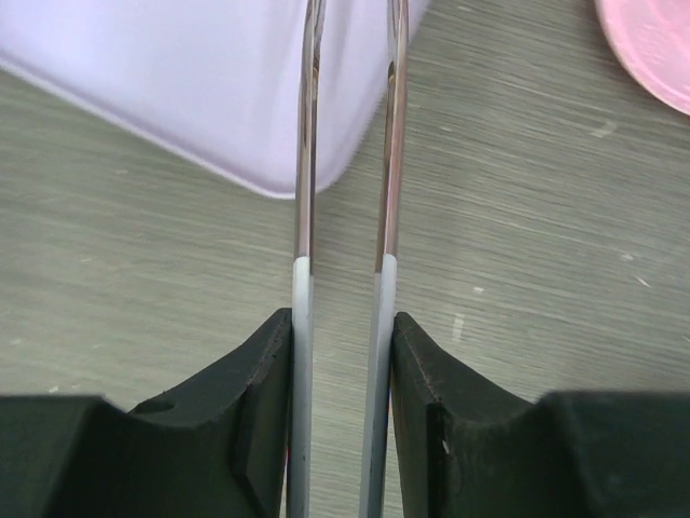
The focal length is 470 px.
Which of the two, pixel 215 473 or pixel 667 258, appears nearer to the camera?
pixel 215 473

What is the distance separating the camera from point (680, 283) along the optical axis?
26.4 cm

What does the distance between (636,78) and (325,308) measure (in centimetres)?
19.9

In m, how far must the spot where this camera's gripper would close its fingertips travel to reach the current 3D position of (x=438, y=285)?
0.13

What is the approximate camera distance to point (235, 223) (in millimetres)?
259

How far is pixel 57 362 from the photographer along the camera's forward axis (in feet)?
0.87

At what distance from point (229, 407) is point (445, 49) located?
0.24m

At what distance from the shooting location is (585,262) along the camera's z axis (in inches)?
10.34

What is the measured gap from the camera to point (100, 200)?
0.26 metres

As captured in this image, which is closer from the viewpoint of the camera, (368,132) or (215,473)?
(215,473)

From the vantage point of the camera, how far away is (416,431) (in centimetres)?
9.2

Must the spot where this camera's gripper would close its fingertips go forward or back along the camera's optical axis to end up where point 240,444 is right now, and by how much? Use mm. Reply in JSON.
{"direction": "back", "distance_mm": 73}

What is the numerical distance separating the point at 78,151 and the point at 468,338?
0.24 meters

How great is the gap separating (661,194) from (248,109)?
0.23 meters

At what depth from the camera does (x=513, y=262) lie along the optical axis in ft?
0.86

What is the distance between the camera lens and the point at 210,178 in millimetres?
257

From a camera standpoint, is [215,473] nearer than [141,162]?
Yes

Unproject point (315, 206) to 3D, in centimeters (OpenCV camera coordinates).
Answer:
(-1.6, -2.9, 26.0)

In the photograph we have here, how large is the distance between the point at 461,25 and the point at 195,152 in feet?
0.52

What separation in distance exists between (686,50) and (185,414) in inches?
11.97

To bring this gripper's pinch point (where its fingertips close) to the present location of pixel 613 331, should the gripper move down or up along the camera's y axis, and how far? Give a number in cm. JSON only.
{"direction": "down", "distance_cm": 2.2}

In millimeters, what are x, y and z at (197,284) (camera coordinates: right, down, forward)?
(-82, 14, 262)

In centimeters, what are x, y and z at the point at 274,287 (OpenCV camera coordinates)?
(-4.0, 1.6, 26.3)

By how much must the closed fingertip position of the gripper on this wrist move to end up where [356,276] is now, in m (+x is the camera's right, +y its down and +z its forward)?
(0.008, -0.010, 0.113)

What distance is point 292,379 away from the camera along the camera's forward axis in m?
0.13
